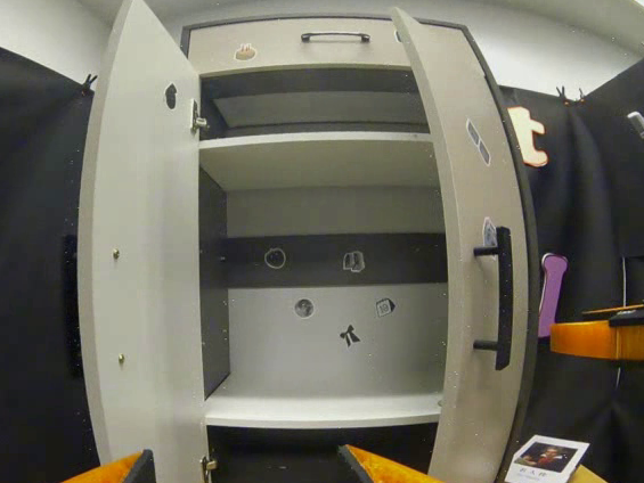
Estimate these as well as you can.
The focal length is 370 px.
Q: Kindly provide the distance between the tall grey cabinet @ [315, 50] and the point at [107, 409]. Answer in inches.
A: Approx. 23.5 in.
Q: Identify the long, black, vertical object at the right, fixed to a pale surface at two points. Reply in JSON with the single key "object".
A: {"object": "door handle"}
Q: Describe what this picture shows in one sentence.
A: A pale grey cabinet with both doors open stands in front of black curtains, showing empty shelves and small stickers inside, with orange gripper fingers at the edges of the view.
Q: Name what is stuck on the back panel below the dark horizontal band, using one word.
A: Stickers
